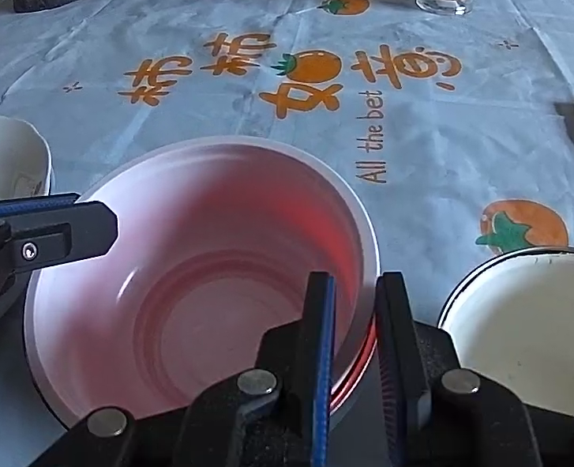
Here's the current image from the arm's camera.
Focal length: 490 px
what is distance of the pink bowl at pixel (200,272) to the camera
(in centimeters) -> 19.3 cm
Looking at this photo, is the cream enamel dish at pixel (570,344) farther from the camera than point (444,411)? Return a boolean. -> True
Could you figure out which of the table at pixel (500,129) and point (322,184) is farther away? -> The table at pixel (500,129)
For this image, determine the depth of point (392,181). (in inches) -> 11.1 in
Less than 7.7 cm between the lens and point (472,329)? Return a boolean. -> False
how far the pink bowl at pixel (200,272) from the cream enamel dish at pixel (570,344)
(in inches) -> 6.3 in
